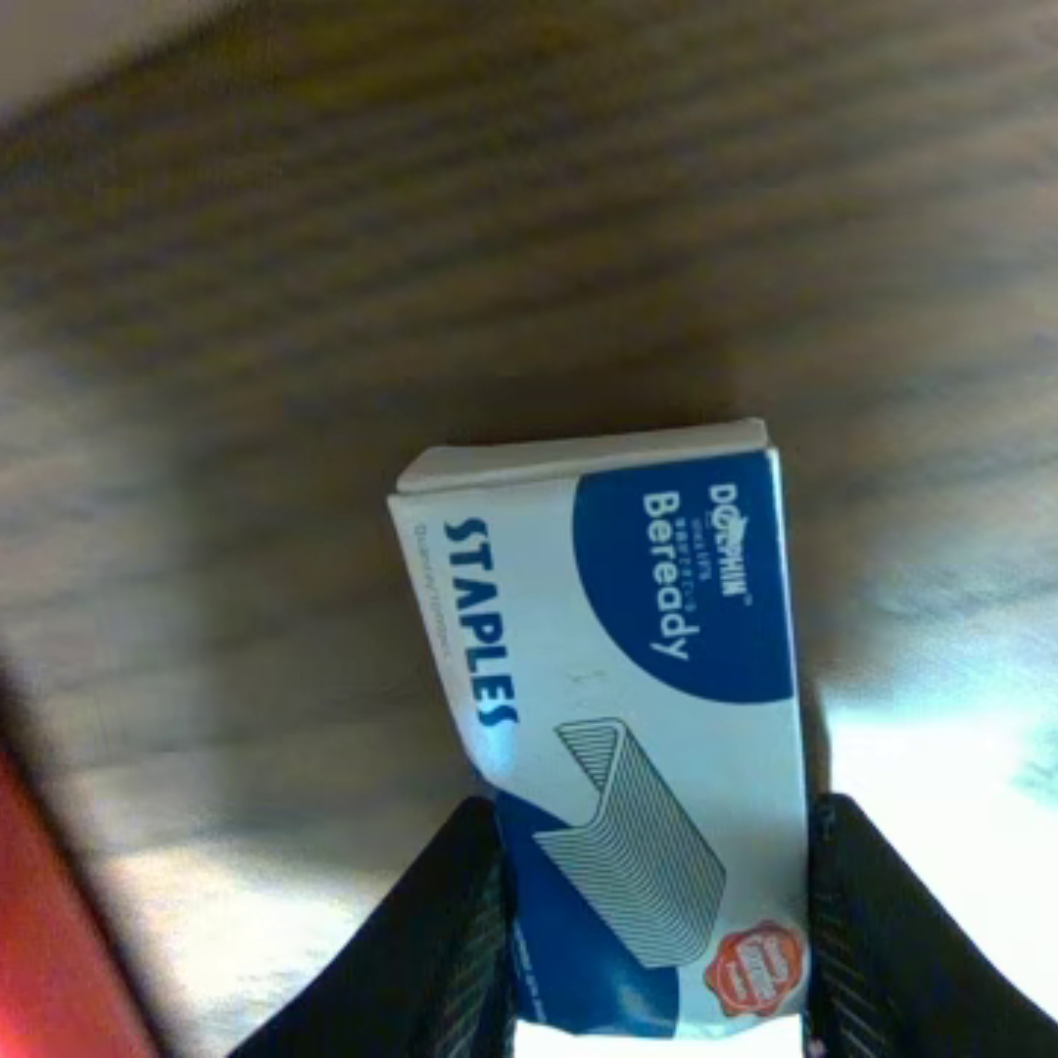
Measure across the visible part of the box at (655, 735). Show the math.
Physical span ~ 2.7 cm
Edge pixels: (468, 753), (798, 722)
Span in the image = sqrt((798 - 468)**2 + (753 - 722)**2) = 331 px
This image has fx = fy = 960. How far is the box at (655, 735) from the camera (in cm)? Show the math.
Depth = focal length * physical span / span in the image = 960 * 2.7 / 331 = 7.8 cm
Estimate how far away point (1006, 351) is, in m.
0.09
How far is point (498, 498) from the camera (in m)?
0.07
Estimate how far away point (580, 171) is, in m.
0.08
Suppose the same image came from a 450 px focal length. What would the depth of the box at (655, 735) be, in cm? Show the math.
Depth = focal length * physical span / span in the image = 450 * 2.7 / 331 = 3.7 cm
